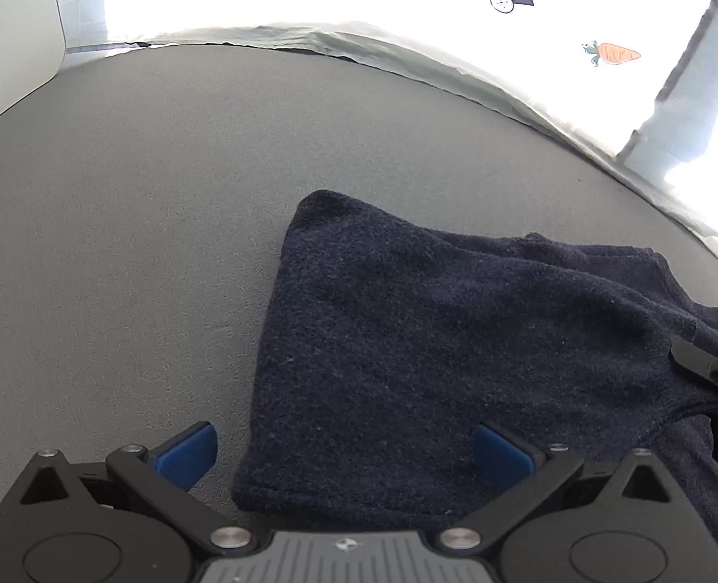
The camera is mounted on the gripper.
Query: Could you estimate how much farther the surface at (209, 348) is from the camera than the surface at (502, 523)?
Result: ~12.1 centimeters
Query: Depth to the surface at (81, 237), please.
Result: ~20.6 centimeters
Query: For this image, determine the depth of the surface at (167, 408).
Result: ~15.9 centimeters
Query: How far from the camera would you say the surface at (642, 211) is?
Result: ~38.2 centimeters
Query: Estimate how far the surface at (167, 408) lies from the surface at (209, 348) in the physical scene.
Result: ~3.7 centimeters
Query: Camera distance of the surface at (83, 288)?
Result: ~18.6 centimeters
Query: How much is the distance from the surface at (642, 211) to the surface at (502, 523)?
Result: ~48.1 centimeters
